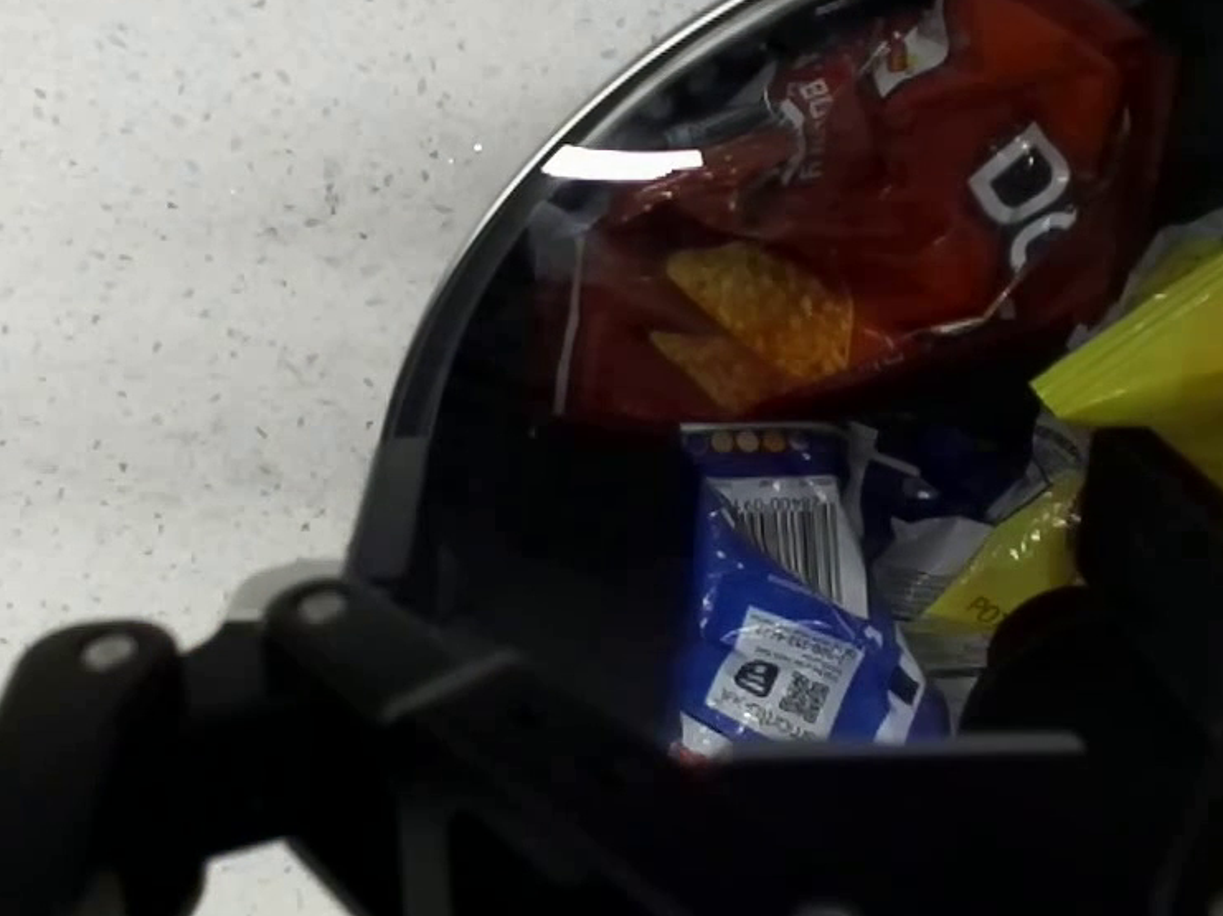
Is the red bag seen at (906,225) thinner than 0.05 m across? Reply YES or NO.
NO.
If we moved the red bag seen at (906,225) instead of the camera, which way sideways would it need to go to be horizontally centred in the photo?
Left.
